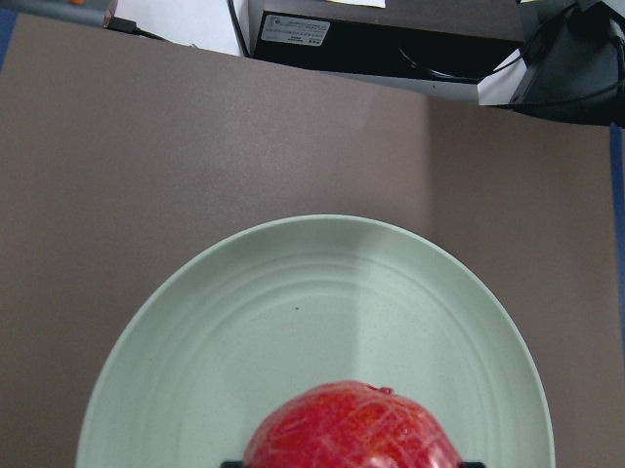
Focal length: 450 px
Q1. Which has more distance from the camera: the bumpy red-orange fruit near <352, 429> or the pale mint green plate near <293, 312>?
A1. the pale mint green plate

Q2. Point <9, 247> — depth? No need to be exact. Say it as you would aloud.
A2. nine inches

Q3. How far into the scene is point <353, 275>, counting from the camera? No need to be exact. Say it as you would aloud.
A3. ten inches

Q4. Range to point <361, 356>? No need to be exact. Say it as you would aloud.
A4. ten inches

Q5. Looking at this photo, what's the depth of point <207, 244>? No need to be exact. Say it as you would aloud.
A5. ten inches

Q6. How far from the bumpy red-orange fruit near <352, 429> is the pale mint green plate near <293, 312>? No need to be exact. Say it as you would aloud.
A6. three inches

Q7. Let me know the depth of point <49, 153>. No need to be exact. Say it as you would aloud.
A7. nine inches

